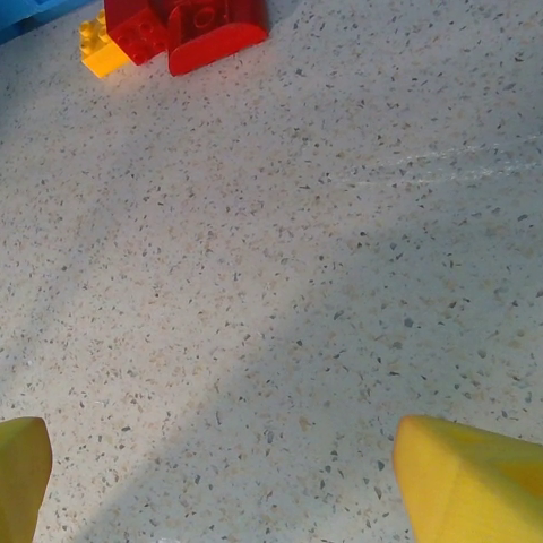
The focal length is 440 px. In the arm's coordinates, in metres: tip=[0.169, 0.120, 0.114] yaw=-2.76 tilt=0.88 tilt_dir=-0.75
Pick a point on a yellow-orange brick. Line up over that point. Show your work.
Yellow-orange brick: pixel (100, 48)
Going straight down, the gripper lands at: (338, 428)
Gap right in the image ≈ -0.129 m
Gap up in the image ≈ 0.239 m
Image right, in the arm's axes = (cos(yaw), sin(yaw)) = (cos(-2.76), sin(-2.76)) = (-0.928, -0.372)
Image up, in the arm's axes = (-sin(yaw), cos(yaw)) = (0.372, -0.928)
Move = gap right × image right + gap up × image up = -0.129 × (-0.928, -0.372) + 0.239 × (0.372, -0.928) = (0.209, -0.174) m
Target = tip + move = (0.169, 0.120) + (0.209, -0.174) = (0.378, -0.054) m
Distance to move = √(0.209² + (-0.174)²) = 0.272 m
Lined up before moving (within 0.02 m)? 0.272 ≥ 0.02, so no
